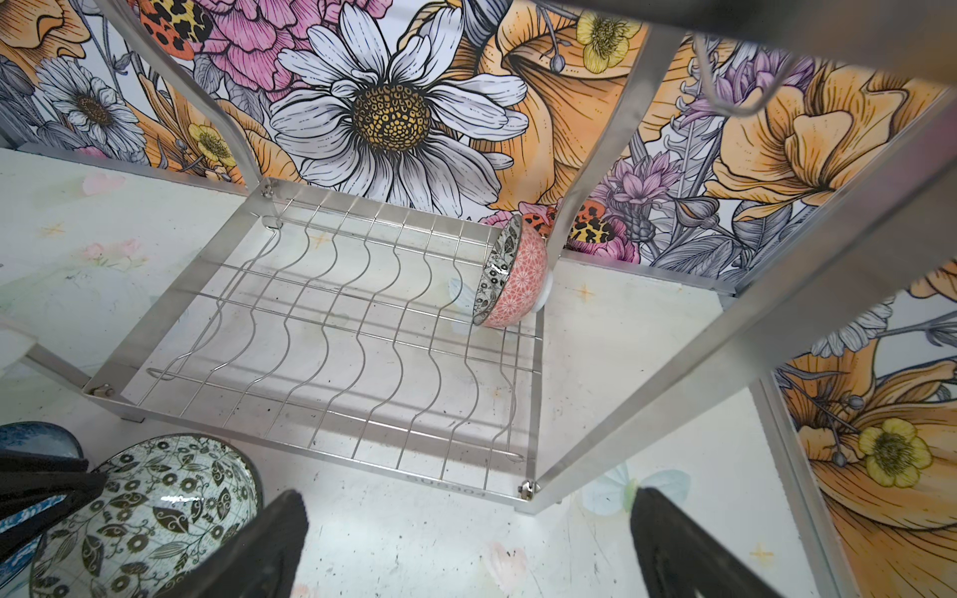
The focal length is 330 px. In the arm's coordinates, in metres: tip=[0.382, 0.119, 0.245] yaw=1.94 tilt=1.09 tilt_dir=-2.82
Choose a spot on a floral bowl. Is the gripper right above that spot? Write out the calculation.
Floral bowl: pixel (513, 289)
Going straight down, the gripper lands at: (440, 551)
Error right in the picture ≈ 0.056 m
Error up in the picture ≈ 0.182 m
Picture right, in the arm's axes = (cos(yaw), sin(yaw)) = (cos(1.94), sin(1.94)) = (-0.361, 0.933)
Picture up, in the arm's axes = (-sin(yaw), cos(yaw)) = (-0.933, -0.361)
Move = error right · picture right + error up · picture up = 0.056 · (-0.361, 0.933) + 0.182 · (-0.933, -0.361) = (-0.190, -0.013) m
Goal = tip + move = (0.382, 0.119) + (-0.190, -0.013) = (0.192, 0.106) m
Distance to move = √((-0.190)² + (-0.013)²) = 0.190 m
Lined up (within 0.02 m)? 0.190 ≥ 0.02, so no
